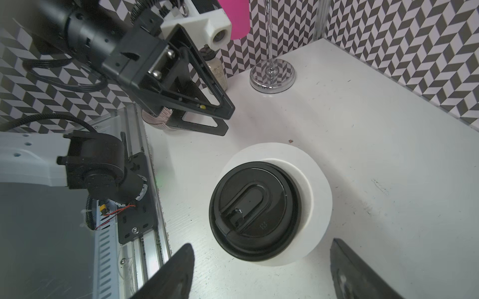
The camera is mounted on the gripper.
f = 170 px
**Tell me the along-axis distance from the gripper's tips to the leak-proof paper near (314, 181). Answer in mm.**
106 millimeters.

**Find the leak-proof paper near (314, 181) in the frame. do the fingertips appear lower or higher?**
Lower.

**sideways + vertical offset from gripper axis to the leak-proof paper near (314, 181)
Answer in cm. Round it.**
Right 8 centimeters; down 3 centimeters.

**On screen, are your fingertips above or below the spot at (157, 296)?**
Above.

